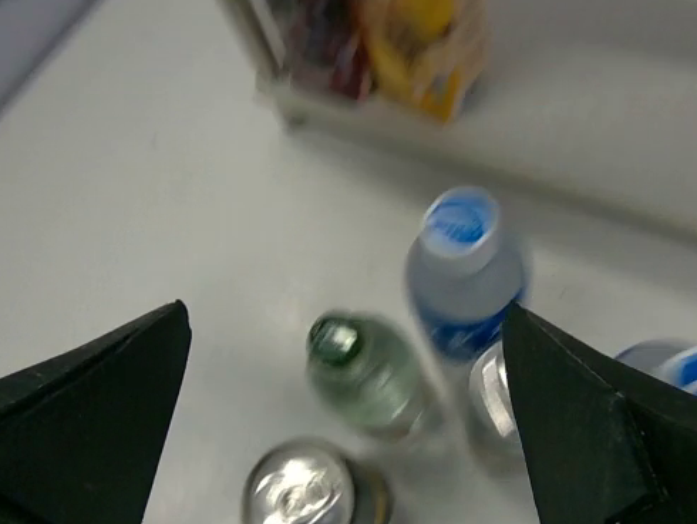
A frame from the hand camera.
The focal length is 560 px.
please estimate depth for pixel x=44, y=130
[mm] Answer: Maybe 658 millimeters.
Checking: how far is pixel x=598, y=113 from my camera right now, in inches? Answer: The camera is 16.3 inches from pixel x=598, y=113.
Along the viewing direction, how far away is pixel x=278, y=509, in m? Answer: About 0.270 meters.
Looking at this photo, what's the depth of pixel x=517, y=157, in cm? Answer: Looks like 41.3 centimeters.
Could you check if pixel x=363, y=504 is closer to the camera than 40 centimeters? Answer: Yes.
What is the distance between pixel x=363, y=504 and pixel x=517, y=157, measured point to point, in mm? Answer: I'd say 266 millimeters.
